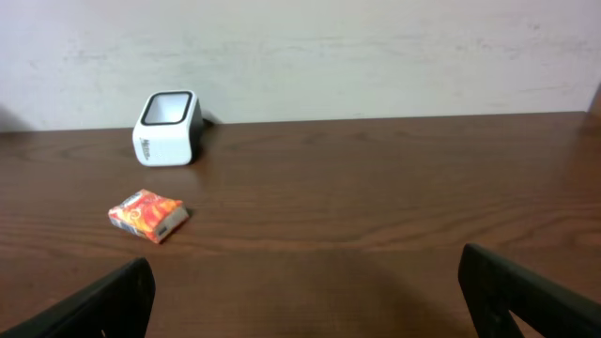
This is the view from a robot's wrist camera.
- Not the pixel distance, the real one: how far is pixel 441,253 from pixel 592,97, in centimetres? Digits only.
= 54
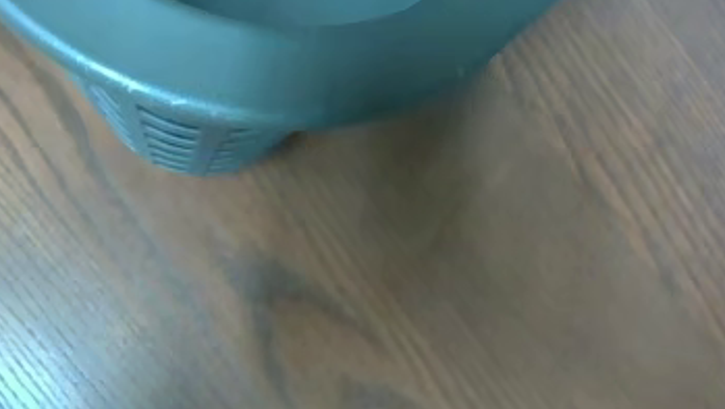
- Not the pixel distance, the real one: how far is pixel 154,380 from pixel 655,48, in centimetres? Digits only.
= 42
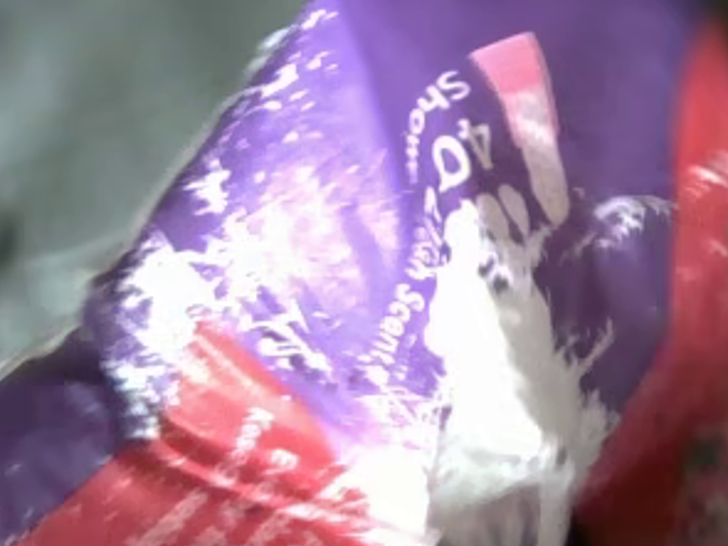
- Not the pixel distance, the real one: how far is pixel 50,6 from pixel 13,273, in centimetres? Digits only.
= 5
